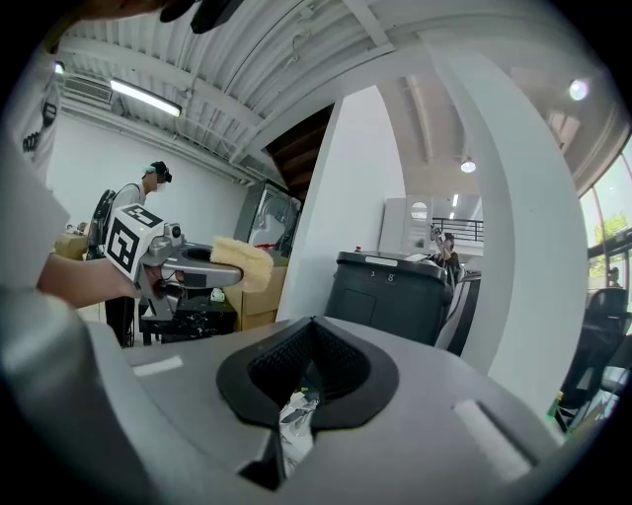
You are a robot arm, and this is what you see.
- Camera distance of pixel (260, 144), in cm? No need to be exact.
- About 184 centimeters.
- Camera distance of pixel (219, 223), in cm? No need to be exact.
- About 274 centimeters.
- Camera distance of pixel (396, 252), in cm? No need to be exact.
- About 156 centimeters.
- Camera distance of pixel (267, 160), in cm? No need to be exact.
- About 221 centimeters.
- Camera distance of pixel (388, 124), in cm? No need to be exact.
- About 192 centimeters.
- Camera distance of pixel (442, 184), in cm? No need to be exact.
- About 381 centimeters.
